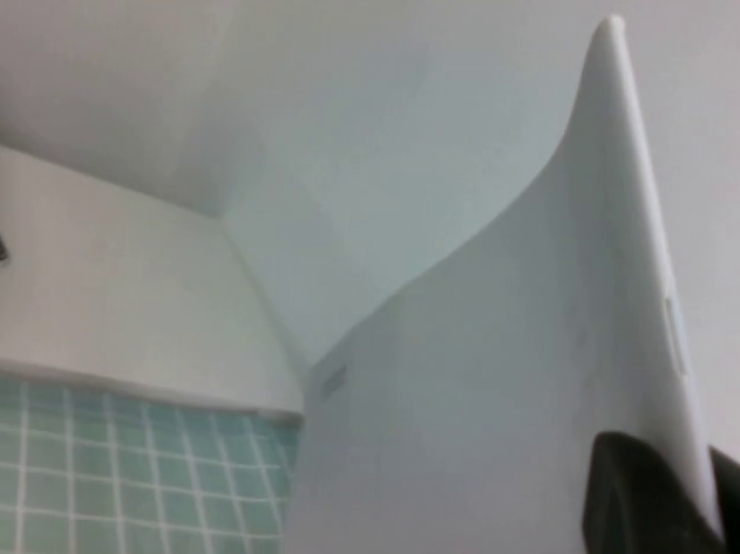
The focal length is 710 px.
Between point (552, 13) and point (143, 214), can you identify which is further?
point (143, 214)

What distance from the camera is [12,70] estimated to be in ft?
3.019

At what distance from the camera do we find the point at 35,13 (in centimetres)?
88.9

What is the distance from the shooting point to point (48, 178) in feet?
3.168

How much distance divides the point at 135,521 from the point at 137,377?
0.577 feet

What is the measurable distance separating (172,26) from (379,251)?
43.0 centimetres

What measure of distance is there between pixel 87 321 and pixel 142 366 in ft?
0.262

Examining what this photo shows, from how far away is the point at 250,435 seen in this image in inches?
31.54

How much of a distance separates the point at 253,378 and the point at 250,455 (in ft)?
0.377

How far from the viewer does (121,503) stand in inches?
24.55

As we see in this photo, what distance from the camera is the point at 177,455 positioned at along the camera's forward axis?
711 mm

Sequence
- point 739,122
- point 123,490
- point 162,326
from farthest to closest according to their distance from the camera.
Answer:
point 162,326, point 123,490, point 739,122

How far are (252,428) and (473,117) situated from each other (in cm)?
42.3

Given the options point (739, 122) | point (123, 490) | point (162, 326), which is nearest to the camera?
point (739, 122)

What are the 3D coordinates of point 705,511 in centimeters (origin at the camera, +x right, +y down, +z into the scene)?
(4.3, 3.0, 9.2)

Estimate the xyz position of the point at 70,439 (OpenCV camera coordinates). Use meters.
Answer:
(-0.278, 0.152, 0.659)

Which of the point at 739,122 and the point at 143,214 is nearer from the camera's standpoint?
the point at 739,122

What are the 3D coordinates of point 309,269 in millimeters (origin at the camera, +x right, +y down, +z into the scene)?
(-77, -9, 890)

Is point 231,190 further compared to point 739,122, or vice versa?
point 231,190

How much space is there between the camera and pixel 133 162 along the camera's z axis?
1.038m

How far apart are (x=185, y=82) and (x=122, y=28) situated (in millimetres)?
105

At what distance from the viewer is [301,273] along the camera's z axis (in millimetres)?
902

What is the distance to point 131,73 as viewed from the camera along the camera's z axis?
0.962 metres
